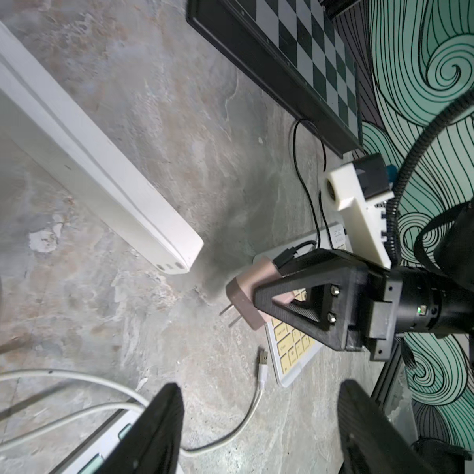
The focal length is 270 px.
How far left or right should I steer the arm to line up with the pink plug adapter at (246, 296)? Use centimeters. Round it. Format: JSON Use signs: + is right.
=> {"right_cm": -1}
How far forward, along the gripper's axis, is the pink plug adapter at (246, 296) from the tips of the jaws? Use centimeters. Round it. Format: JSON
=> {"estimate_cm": 10}
